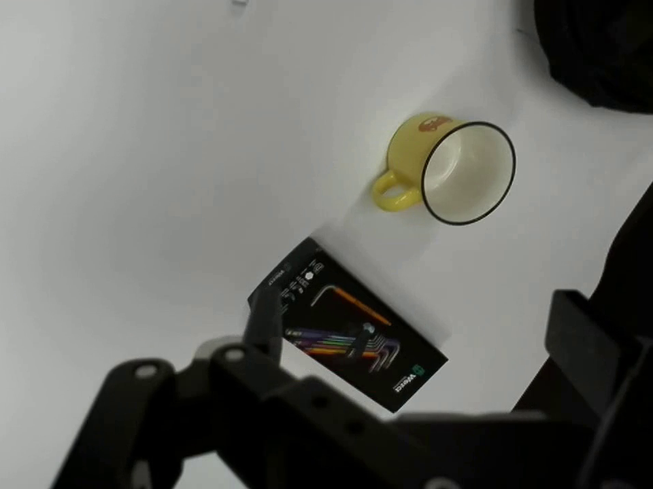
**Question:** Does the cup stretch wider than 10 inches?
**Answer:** no

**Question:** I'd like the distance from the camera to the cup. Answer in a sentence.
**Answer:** The estimated depth of the cup from the camera is 20.7 inches.

